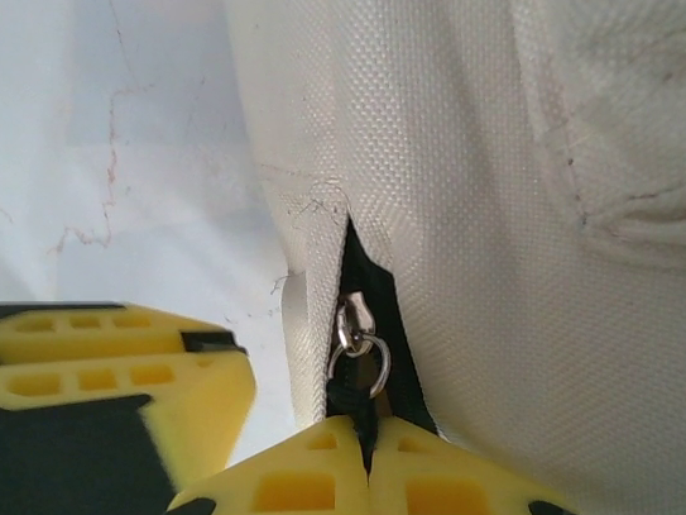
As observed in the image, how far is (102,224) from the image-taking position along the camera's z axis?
0.955 feet

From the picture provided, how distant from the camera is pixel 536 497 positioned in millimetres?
64

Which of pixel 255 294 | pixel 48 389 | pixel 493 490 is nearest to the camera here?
pixel 493 490

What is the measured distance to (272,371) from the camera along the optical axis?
0.745ft

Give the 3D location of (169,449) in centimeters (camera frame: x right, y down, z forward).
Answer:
(-3.8, 4.3, 11.0)

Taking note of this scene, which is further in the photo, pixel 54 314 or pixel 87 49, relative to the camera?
pixel 87 49

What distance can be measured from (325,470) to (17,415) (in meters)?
0.07

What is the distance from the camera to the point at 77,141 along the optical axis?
0.29 metres

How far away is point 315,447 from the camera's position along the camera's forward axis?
0.08 m

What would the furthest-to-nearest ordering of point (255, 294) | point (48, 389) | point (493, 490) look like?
point (255, 294)
point (48, 389)
point (493, 490)

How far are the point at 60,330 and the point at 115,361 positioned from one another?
24 millimetres

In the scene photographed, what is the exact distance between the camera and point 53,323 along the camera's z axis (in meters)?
0.14

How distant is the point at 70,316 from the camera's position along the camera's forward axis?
0.14 meters

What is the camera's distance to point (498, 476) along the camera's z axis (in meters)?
0.07

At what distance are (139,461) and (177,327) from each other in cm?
4.5

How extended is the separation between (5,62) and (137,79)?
0.474 ft

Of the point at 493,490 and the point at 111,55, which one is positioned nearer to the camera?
the point at 493,490

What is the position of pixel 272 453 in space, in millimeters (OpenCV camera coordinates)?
(-11, 30, 76)

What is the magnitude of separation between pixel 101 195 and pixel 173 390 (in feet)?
0.69

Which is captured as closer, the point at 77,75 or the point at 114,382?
the point at 114,382

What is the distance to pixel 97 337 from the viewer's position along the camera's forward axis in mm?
134

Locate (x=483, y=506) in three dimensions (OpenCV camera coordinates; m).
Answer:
(0.019, 0.034, 0.066)

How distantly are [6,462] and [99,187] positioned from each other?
22.0 cm
